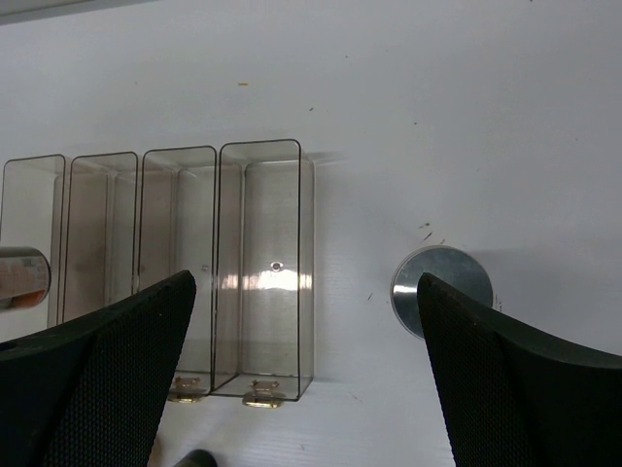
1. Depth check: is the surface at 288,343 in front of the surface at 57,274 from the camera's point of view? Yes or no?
Yes.
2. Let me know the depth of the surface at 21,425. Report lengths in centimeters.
Estimated at 6.5 centimetres.
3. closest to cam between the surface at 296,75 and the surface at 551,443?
The surface at 551,443 sits closer.
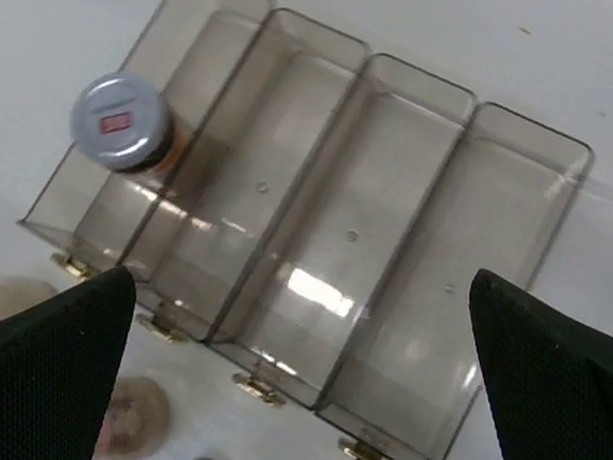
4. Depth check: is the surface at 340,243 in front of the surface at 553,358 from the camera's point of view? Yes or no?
No.
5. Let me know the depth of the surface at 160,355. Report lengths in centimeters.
Estimated at 43.2 centimetres.
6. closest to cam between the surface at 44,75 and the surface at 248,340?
The surface at 248,340 sits closer.
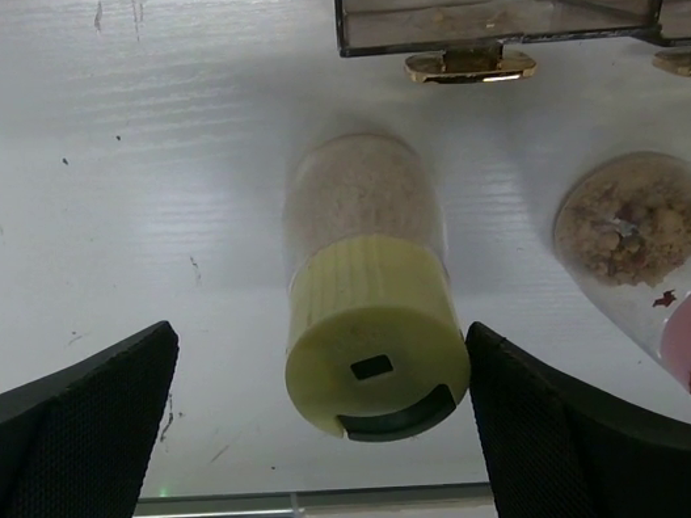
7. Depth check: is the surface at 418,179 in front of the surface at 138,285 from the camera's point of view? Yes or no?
Yes.
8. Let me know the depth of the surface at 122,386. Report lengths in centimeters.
Estimated at 11.2 centimetres.
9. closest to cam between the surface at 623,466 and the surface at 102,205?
The surface at 623,466 sits closer.
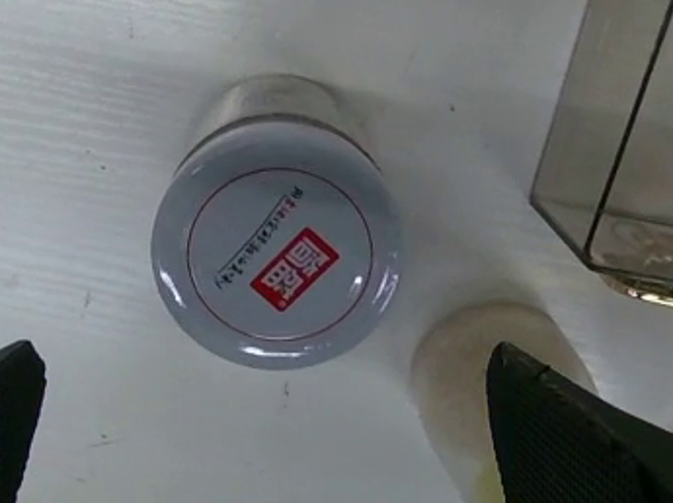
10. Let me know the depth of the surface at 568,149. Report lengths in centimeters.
Estimated at 27.7 centimetres.
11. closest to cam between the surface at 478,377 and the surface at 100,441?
The surface at 478,377 sits closer.
